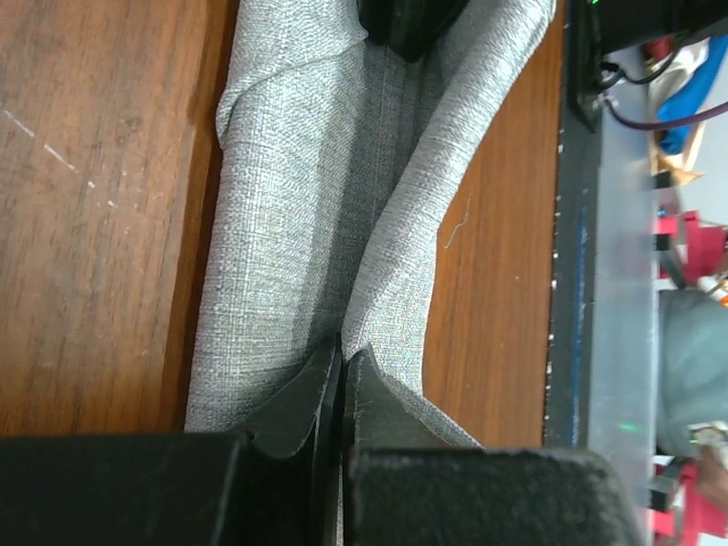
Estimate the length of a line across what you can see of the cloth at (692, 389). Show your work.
True size: about 34.6 cm
Edges: (691, 456), (695, 290)
Apparent size = sqrt((695 - 691)^2 + (456 - 290)^2) = 166 px
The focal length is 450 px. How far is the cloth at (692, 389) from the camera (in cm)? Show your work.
Depth = focal length * true size / apparent size = 450 * 34.6 / 166 = 93.8 cm
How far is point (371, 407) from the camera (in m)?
0.089
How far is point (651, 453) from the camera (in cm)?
72.0
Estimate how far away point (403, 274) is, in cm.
12.6
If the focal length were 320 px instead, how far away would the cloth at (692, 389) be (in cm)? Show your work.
Depth = focal length * true size / apparent size = 320 * 34.6 / 166 = 66.7 cm
